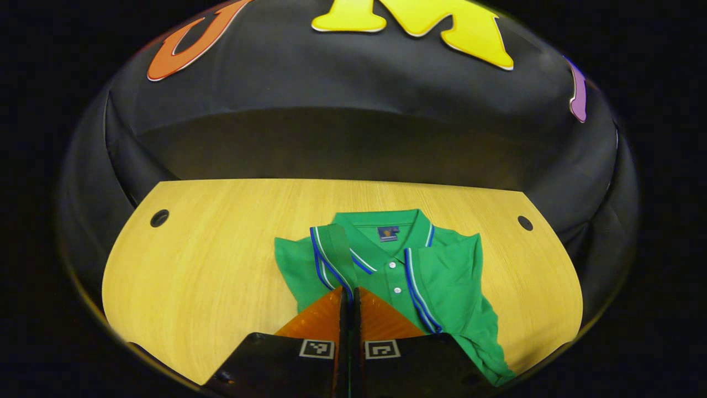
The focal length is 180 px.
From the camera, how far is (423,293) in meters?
0.177

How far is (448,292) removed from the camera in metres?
0.180

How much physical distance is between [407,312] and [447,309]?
5.7 centimetres

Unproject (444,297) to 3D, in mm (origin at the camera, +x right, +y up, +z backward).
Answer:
(121, -143, -175)

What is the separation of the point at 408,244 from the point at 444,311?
0.123m

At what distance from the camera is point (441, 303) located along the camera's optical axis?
0.168 metres

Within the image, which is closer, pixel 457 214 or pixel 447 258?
pixel 447 258

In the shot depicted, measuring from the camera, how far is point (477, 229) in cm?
28.8

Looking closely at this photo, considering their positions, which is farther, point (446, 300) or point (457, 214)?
point (457, 214)

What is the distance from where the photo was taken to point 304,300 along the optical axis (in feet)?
0.537

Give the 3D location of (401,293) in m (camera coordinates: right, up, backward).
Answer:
(0.059, -0.126, -0.180)

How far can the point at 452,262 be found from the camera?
21.7cm

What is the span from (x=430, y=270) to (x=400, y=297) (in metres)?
0.062

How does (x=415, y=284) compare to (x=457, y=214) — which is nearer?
(x=415, y=284)

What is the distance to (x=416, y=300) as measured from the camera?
171mm

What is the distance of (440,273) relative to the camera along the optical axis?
0.664 ft

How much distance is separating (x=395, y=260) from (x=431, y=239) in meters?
0.075
